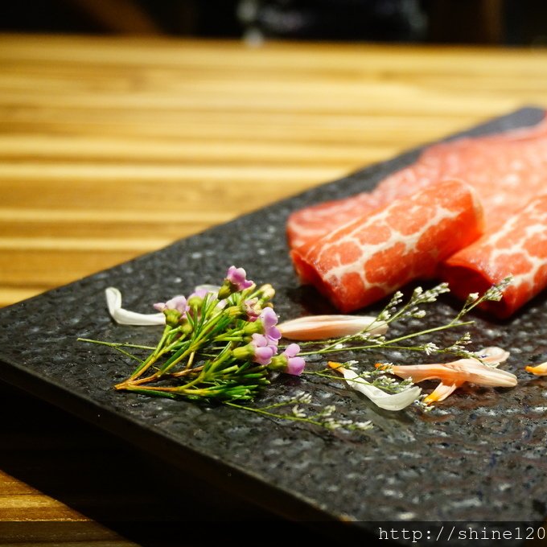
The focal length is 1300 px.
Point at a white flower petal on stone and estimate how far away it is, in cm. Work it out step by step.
Position in the image: (329, 327)
Edge pixels: (279, 330), (386, 323)
Size in pixels = √((386 - 279)² + (330 - 323)²) = 107 px
Physical size ≈ 3.4 cm
Distance from the camera = focal length · physical size / size in pixels = 1300 · 3.4 / 107 = 41.3 cm
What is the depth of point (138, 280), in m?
0.450
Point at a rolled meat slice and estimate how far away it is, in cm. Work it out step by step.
Position in the image: (391, 245)
Edge pixels: (302, 281), (479, 204)
Size in pixels = √((479 - 302)² + (281 - 204)²) = 193 px
Physical size ≈ 6.7 cm
Distance from the camera = focal length · physical size / size in pixels = 1300 · 6.7 / 193 = 45.1 cm
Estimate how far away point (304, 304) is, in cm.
44.2
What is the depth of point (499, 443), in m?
0.367
